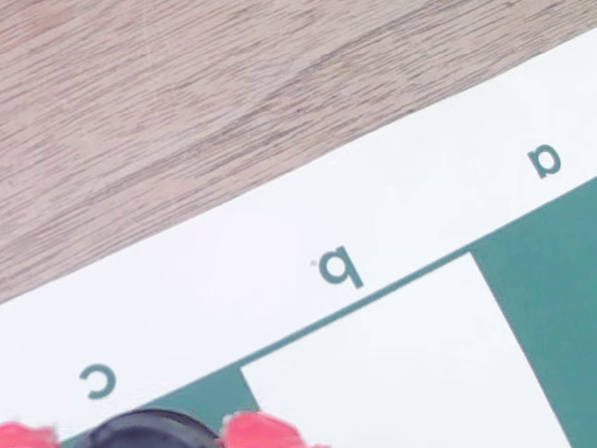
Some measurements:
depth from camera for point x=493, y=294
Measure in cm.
about 16.6 cm
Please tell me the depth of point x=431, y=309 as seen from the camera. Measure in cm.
about 16.5 cm
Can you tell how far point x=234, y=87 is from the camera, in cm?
about 17.6 cm
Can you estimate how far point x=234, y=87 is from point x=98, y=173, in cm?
about 2.5 cm
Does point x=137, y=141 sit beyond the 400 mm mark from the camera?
no
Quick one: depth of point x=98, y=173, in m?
about 0.170 m
